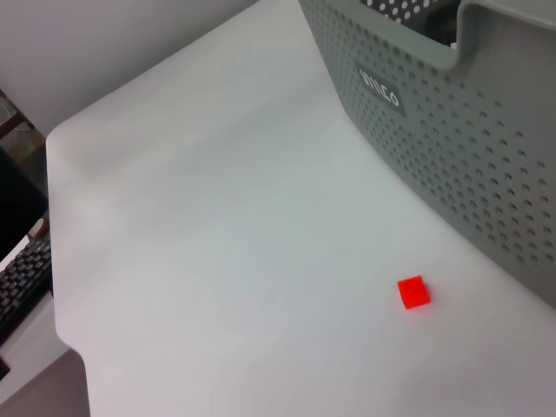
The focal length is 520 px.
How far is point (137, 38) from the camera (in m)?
0.728
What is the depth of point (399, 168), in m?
0.367
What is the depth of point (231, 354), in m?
0.357
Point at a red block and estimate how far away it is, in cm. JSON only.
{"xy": [413, 293], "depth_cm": 32.3}
